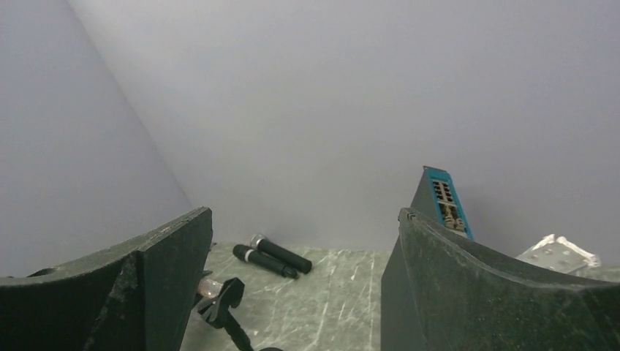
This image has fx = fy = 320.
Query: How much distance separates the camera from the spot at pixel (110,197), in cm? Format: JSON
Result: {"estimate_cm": 79.4}
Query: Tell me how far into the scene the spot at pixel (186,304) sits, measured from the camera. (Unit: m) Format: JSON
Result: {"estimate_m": 0.120}
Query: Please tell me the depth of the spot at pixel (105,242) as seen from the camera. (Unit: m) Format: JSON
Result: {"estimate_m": 0.779}
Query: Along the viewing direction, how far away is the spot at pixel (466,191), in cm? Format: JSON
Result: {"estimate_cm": 63.3}
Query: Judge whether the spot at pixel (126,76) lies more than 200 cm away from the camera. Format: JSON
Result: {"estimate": false}
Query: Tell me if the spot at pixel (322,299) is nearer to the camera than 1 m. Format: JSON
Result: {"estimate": true}
